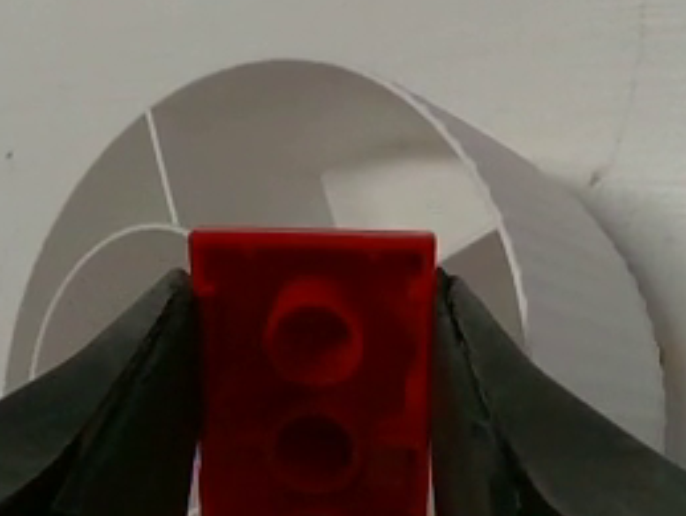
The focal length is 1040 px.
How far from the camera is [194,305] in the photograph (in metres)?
0.135

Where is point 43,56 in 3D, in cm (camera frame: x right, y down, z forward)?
(-12.8, -8.6, 44.1)

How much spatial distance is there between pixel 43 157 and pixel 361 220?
0.600 feet

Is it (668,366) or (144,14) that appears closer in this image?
(668,366)

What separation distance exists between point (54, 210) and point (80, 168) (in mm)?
21

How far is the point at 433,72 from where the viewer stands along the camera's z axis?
1.052 ft

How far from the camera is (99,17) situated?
0.424 meters

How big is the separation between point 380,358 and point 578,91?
16.9 centimetres

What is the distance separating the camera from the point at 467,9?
0.317 metres

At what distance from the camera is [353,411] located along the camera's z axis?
14.6cm

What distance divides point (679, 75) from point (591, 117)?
26mm

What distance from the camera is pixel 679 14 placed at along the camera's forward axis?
276 mm

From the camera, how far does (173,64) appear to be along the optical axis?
1.287 ft

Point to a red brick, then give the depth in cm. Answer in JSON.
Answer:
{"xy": [311, 451], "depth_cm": 14.8}

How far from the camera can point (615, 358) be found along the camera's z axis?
22.1cm

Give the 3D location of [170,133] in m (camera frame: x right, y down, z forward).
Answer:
(-0.041, -0.030, 0.248)

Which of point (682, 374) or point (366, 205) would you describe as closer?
point (682, 374)

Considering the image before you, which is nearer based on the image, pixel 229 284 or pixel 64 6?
pixel 229 284
